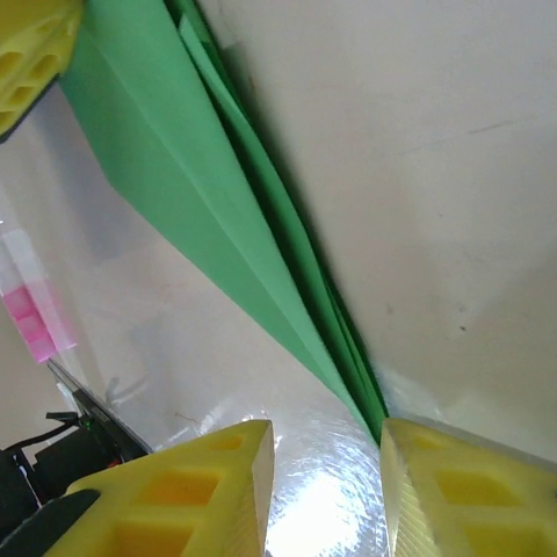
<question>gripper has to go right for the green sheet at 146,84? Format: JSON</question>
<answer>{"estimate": false}</answer>
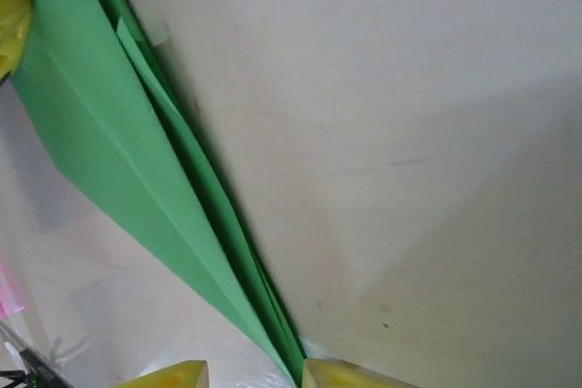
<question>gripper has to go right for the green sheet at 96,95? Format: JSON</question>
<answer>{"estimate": false}</answer>
